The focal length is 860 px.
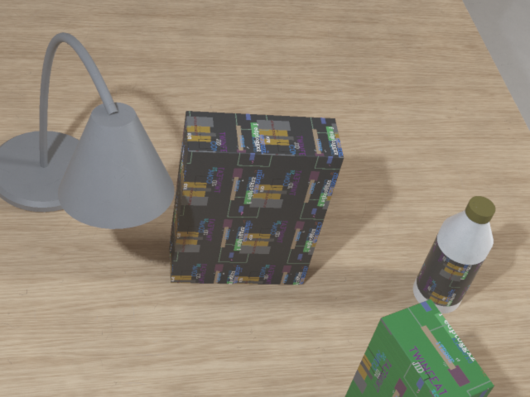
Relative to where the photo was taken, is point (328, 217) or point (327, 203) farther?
point (328, 217)

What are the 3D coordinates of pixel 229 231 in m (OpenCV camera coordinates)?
(-0.039, 0.037, 0.946)

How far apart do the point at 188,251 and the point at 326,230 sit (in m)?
0.214

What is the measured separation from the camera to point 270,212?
0.928m

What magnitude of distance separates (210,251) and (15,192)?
0.844 feet

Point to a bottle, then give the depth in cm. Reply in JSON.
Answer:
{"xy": [456, 255], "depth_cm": 96.3}

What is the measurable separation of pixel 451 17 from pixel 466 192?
0.411 meters

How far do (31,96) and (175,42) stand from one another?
0.242 meters

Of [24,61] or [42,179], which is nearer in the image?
[42,179]

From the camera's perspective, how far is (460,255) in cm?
96.1

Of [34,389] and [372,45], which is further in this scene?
[372,45]

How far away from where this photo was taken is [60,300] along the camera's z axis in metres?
0.966

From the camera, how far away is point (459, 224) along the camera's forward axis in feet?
3.135

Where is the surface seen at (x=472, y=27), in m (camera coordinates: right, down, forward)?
(0.350, -0.288, 1.457)

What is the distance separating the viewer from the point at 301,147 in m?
0.874

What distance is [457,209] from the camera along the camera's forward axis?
3.814 feet

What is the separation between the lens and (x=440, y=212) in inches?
45.40

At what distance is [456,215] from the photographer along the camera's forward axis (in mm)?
969
